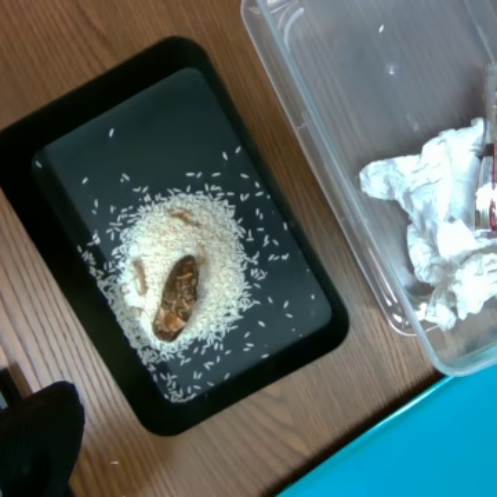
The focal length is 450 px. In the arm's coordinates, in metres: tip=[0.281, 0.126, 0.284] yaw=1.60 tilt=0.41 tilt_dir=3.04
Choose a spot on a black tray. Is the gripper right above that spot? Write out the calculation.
Black tray: at (156, 101)
Where the gripper would land: (277, 272)
Error right in the picture ~ -0.101 m
Error up in the picture ~ 0.141 m
Picture right, in the arm's axes = (cos(yaw), sin(yaw)) = (cos(1.60), sin(1.60)) = (-0.029, 1.000)
Picture up, in the arm's axes = (-sin(yaw), cos(yaw)) = (-1.000, -0.029)
Move = error right * picture right + error up * picture up = -0.101 * (-0.029, 1.000) + 0.141 * (-1.000, -0.029) = (-0.138, -0.105) m
Target = tip + move = (0.281, 0.126) + (-0.138, -0.105) = (0.143, 0.021) m
Distance to move = sqrt((-0.138)**2 + (-0.105)**2) = 0.173 m
Lined up (within 0.02 m)? 0.173 >= 0.02, so no
